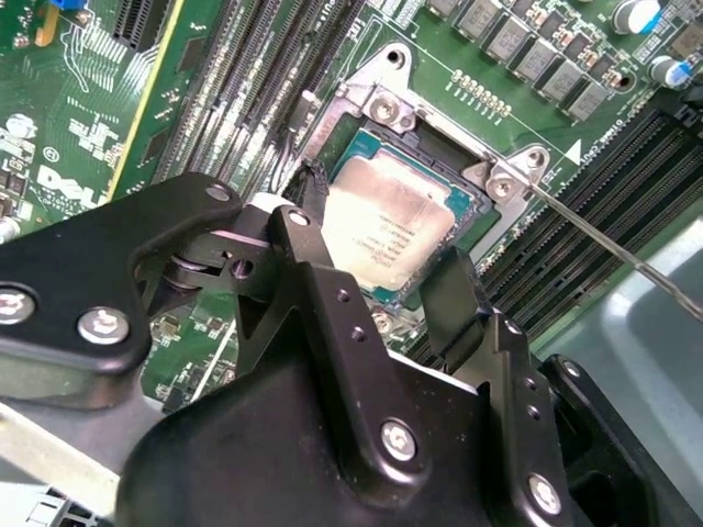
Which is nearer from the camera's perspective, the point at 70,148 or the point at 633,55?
the point at 633,55

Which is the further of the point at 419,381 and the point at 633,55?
the point at 633,55

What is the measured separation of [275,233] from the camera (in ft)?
0.368

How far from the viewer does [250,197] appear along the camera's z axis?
15.2cm

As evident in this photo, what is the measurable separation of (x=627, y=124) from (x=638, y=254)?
49mm

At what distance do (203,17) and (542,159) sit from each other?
0.110 meters

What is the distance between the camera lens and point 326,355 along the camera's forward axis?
0.075 metres

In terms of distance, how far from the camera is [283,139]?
142 millimetres

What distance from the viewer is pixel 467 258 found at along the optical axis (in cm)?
15.1

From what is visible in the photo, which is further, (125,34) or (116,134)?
(116,134)

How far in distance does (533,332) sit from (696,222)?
0.070 metres

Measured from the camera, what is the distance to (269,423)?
65 mm

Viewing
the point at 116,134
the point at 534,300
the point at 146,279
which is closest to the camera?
the point at 146,279

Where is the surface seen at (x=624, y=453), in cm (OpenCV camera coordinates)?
(6.2, 4.4, 9.8)

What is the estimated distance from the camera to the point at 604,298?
6.74 inches

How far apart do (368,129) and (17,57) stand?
11.1 cm

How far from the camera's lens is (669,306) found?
0.500 ft

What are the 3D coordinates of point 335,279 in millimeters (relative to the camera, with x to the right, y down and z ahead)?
(-3, 4, 92)

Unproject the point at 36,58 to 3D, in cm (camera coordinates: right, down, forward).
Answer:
(-9.7, -6.2, 13.3)

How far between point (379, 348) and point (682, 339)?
122mm

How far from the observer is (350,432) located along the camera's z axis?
0.064 m

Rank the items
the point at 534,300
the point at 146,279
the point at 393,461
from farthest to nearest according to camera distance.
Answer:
the point at 534,300
the point at 146,279
the point at 393,461

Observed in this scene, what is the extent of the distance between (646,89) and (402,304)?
0.107m
